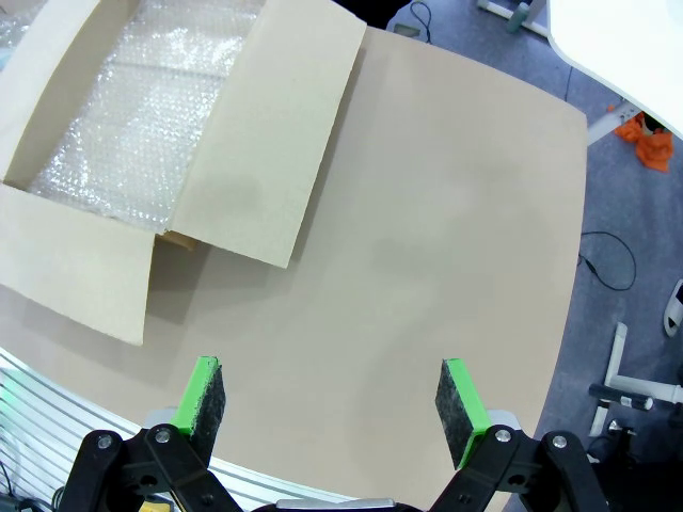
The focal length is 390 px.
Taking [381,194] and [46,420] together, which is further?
[46,420]

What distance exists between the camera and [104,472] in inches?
2.78

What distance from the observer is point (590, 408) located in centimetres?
138.8

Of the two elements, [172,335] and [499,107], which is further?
[499,107]

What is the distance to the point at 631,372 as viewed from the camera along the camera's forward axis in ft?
4.63

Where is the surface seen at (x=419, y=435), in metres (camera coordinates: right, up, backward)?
(0.091, -0.201, -0.416)

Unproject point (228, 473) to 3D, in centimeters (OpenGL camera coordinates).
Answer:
(-17.7, -32.8, -52.8)

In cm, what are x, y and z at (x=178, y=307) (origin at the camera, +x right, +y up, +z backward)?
(-18.9, -5.1, -42.1)

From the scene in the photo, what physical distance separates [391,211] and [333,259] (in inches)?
3.45

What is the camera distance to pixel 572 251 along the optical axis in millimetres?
453

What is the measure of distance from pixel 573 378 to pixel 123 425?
162.5 cm

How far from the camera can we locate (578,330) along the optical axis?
142.7cm

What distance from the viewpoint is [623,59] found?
1.727 feet

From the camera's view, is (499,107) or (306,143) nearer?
(306,143)

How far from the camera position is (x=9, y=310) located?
40.7 cm

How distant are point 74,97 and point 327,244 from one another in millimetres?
407

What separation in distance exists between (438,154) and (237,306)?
0.30 metres

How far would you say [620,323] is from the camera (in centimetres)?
142.1

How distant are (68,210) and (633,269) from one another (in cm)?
201.6

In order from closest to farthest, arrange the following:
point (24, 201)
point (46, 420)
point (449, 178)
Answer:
point (24, 201) → point (449, 178) → point (46, 420)

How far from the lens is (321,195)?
444mm

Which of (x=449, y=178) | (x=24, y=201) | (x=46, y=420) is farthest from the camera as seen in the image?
(x=46, y=420)

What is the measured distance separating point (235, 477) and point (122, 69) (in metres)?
0.64
